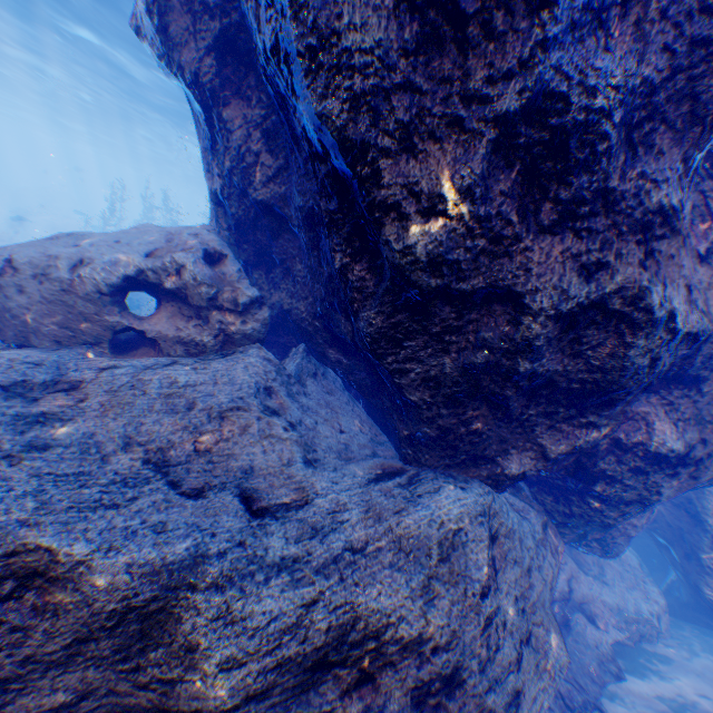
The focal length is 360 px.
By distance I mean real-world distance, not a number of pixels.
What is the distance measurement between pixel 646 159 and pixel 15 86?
4751cm

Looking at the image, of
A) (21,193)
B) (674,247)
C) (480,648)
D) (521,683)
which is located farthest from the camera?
(21,193)

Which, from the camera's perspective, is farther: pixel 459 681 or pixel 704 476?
pixel 704 476

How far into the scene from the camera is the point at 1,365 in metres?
3.69

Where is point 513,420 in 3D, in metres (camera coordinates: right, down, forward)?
(1.60, 0.66, 3.65)

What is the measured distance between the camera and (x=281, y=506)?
315 centimetres

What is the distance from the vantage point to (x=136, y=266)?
15.0ft

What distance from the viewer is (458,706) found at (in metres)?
3.03

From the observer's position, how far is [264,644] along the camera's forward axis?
2.49 metres

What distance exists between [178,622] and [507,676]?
10.0 feet

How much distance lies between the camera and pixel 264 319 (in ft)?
15.8

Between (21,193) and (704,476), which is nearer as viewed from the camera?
(704,476)

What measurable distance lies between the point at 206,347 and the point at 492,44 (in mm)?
4126

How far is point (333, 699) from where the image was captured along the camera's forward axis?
8.68 ft

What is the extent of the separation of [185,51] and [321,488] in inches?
195

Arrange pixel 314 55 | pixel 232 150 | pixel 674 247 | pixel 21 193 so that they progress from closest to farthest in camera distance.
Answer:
pixel 314 55 → pixel 674 247 → pixel 232 150 → pixel 21 193

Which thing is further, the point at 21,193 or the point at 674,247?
the point at 21,193

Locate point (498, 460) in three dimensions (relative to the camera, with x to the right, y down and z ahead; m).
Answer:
(1.60, 1.18, 4.03)

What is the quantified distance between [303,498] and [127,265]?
3.68 meters

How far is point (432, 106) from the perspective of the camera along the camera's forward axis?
2.27 metres

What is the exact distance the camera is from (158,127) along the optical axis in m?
27.8

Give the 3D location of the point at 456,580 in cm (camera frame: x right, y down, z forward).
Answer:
(89, 201, 320)

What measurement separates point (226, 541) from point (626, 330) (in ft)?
11.7
